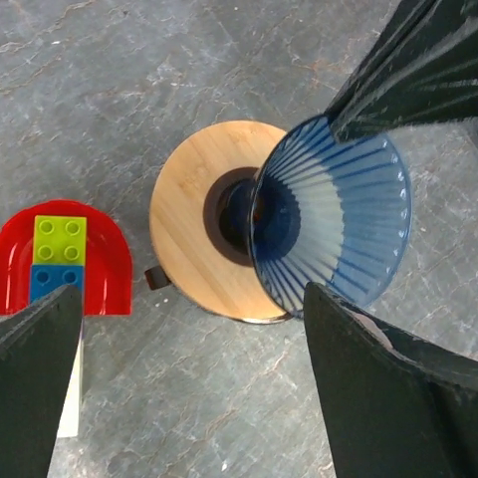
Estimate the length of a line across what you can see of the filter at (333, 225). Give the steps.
Physical span ~ 9.2 cm
Endpoints: (293, 130), (367, 304)
Span in pixels = sqrt((367 - 293)**2 + (304 - 130)**2) = 189 px
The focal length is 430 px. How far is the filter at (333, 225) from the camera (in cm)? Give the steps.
Distance from the camera = focal length * physical span / span in pixels = 430 * 9.2 / 189 = 20.9 cm
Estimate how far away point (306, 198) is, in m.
0.240
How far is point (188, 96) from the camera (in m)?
0.361
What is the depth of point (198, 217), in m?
0.247
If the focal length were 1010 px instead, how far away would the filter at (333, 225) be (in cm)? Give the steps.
Distance from the camera = focal length * physical span / span in pixels = 1010 * 9.2 / 189 = 49.2 cm
